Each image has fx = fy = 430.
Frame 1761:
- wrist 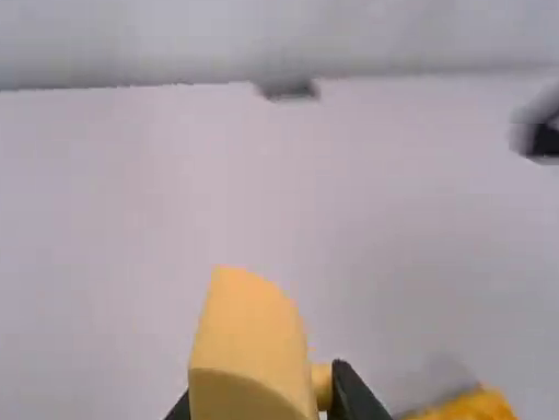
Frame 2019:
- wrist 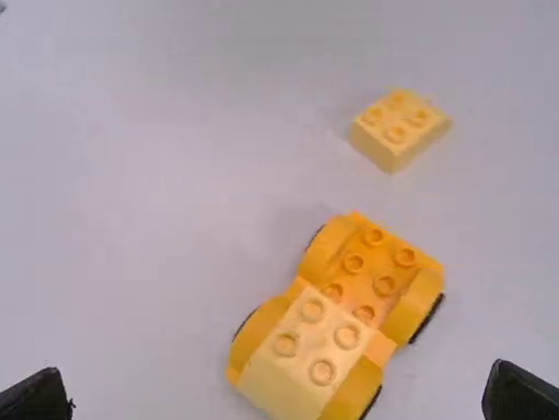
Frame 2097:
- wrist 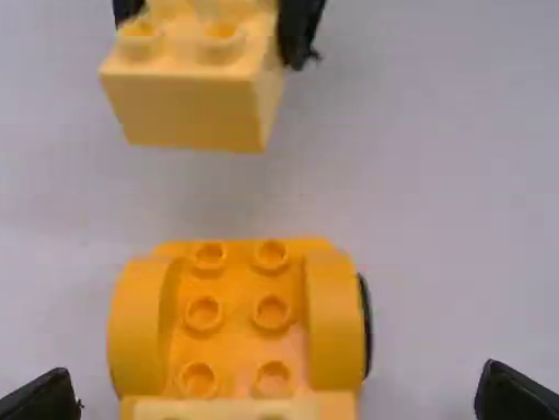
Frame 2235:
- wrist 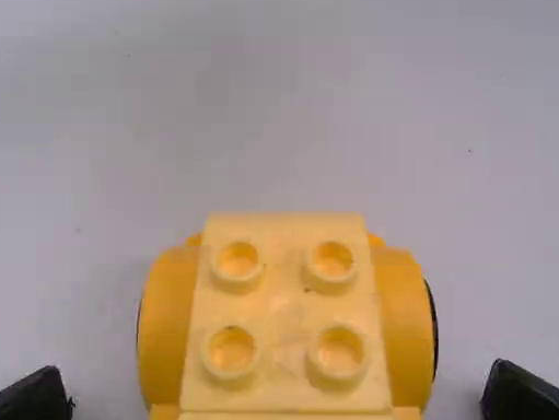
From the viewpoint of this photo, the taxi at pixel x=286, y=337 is 6.9 centimeters away.
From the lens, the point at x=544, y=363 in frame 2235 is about 10.4 centimeters away.
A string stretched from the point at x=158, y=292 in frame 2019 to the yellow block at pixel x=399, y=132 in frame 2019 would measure 14.7 centimeters.
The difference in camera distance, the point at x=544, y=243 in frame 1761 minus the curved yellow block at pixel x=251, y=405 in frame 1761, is 34.6 centimeters.
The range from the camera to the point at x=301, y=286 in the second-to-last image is 10.5 centimeters.
